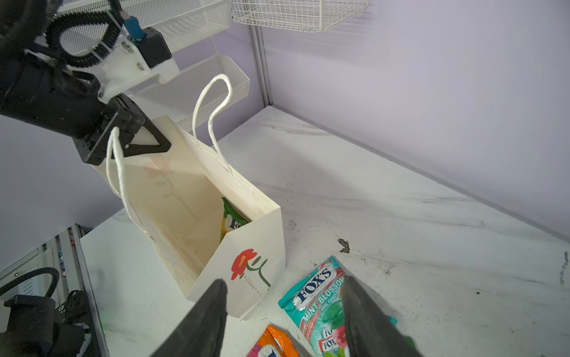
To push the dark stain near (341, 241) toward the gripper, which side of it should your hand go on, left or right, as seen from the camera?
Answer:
Right.
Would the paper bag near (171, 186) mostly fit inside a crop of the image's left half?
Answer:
Yes.
